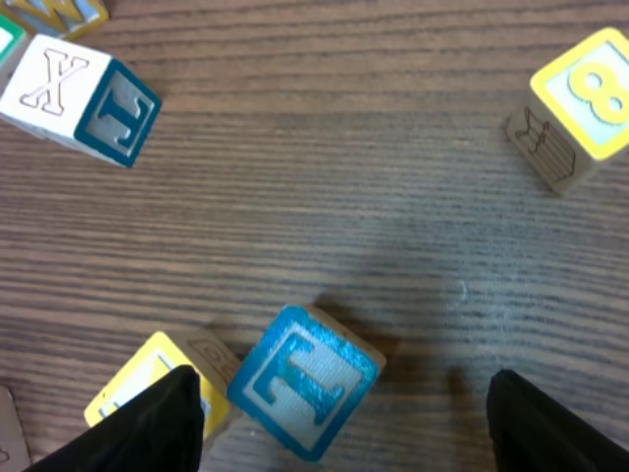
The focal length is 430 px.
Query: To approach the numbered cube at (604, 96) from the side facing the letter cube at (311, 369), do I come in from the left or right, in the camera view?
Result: left
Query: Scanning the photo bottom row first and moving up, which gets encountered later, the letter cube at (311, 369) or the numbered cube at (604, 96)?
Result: the numbered cube
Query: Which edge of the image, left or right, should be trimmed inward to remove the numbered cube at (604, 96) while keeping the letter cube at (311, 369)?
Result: right
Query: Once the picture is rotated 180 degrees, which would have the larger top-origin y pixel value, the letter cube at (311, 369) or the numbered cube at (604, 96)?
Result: the numbered cube
